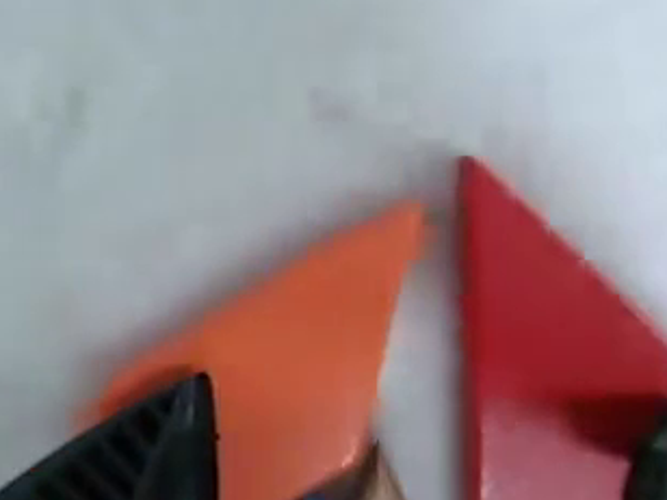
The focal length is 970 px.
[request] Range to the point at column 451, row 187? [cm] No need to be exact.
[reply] 12 centimetres.
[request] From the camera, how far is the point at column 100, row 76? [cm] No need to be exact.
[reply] 12 centimetres.
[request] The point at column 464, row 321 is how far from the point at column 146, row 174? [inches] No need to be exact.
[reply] 2 inches.
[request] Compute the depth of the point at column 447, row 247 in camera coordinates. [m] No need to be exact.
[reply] 0.13 metres.
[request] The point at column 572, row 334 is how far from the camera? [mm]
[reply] 122 millimetres.
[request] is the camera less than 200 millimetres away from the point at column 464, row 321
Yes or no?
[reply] Yes.
